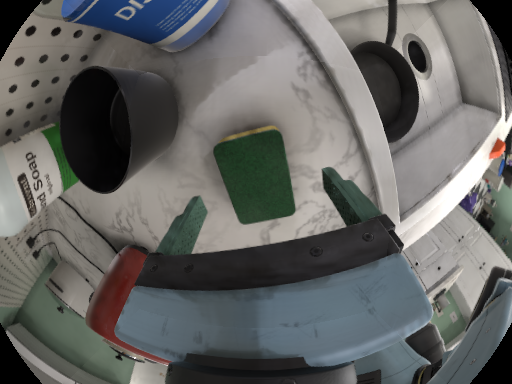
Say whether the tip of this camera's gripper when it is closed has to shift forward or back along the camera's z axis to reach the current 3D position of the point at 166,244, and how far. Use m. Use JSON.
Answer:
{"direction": "back", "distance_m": 0.053}

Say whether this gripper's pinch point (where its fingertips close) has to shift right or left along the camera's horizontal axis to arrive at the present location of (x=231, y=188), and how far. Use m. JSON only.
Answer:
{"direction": "left", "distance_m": 0.029}

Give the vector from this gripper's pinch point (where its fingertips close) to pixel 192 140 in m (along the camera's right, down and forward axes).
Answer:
(-0.075, -0.057, 0.025)

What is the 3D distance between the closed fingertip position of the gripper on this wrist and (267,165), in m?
0.025

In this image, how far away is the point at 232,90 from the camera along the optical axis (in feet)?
0.498

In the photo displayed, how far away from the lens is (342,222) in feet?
0.758

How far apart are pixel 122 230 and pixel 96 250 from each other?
0.655ft

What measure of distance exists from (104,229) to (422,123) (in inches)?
31.93

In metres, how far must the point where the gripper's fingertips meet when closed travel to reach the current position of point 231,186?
0.033

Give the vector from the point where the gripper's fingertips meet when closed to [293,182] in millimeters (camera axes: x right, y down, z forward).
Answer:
(40, -11, 49)

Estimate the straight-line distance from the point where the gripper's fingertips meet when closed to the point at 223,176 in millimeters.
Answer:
40

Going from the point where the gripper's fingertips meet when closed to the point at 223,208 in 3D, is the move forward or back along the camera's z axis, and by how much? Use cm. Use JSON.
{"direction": "forward", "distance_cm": 6.8}

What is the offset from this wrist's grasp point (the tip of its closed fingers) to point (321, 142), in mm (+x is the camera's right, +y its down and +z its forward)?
(68, -54, 24)

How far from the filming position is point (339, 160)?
0.186 m

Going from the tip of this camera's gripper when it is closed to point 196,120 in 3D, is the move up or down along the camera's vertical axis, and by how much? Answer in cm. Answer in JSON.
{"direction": "up", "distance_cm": 7.6}

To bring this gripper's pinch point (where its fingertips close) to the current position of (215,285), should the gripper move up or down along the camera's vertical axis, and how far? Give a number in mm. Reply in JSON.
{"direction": "down", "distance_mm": 33}

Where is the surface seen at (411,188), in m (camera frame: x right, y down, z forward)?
(0.304, -0.007, 0.242)

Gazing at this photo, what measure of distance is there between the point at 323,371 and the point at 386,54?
1.481ft

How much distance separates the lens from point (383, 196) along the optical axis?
19.5 centimetres

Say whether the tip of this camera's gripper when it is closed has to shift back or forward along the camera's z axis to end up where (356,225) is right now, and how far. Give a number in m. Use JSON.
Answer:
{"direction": "back", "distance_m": 0.093}
